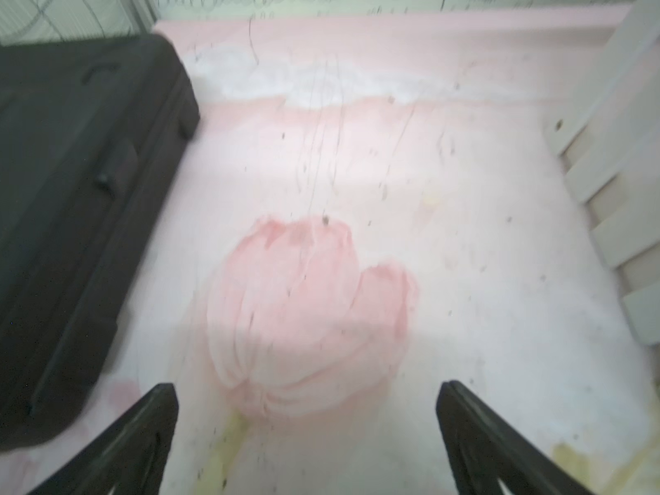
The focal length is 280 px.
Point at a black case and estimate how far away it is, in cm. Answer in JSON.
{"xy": [55, 129], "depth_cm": 14.1}
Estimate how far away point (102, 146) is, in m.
0.141
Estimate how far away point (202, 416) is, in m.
0.127
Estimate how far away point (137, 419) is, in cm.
7.6
